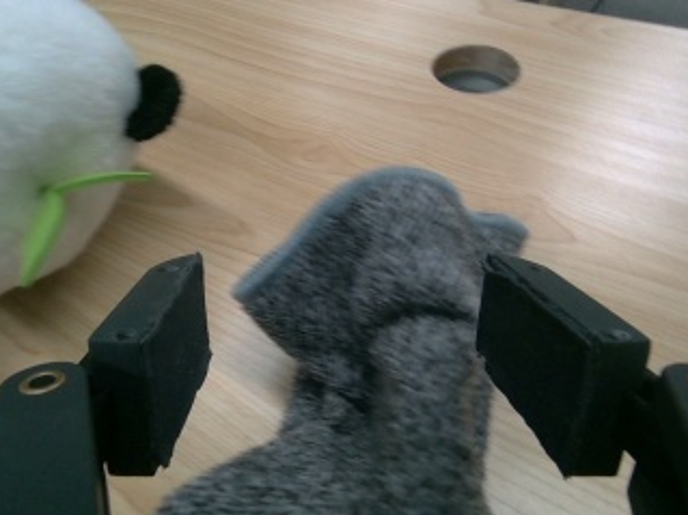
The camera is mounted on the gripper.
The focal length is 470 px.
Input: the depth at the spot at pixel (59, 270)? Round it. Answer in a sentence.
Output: It's roughly 21 centimetres from the lens.
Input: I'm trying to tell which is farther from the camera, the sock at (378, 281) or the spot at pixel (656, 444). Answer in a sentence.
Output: The sock at (378, 281) is farther.
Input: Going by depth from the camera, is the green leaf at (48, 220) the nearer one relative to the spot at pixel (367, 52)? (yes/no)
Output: yes
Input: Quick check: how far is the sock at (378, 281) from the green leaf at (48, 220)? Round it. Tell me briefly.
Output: Estimated: 12 centimetres.
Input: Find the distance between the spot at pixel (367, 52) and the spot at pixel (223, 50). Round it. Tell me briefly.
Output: Estimated: 10 centimetres.
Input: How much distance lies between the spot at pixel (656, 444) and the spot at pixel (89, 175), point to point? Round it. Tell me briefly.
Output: About 18 centimetres, straight-line.
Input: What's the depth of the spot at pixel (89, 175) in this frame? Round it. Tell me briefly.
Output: About 16 centimetres from the camera.
